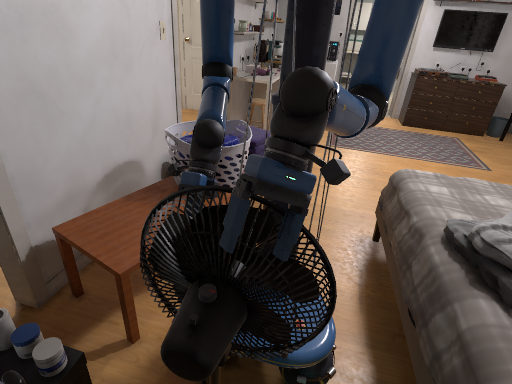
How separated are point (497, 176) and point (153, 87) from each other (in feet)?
11.978

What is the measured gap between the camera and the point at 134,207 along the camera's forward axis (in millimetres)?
1562

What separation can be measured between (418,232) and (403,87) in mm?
4622

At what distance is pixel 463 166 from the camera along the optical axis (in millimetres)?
3586

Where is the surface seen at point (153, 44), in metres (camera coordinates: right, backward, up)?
(-0.666, -1.996, 0.959)

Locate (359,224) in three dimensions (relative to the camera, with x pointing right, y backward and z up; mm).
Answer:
(790, -2343, -248)

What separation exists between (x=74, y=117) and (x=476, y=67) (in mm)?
5671

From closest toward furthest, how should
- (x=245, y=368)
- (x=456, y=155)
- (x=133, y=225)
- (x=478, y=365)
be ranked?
(x=478, y=365), (x=245, y=368), (x=133, y=225), (x=456, y=155)

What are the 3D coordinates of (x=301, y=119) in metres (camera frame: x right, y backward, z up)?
(0.061, -0.409, 0.096)

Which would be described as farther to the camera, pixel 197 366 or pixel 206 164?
pixel 206 164

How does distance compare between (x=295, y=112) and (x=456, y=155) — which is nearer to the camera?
(x=295, y=112)

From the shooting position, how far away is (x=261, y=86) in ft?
13.384

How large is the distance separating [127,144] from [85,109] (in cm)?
40.0

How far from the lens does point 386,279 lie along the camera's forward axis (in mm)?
1836

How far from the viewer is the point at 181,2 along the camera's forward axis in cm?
427.6

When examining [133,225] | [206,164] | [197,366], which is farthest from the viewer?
[133,225]

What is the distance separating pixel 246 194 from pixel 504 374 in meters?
0.854

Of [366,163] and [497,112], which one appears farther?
[497,112]

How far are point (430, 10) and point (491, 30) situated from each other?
908mm

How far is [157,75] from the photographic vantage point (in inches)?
82.85

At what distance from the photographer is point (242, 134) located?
2085 mm

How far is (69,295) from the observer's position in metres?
1.567

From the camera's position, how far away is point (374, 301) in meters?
1.678
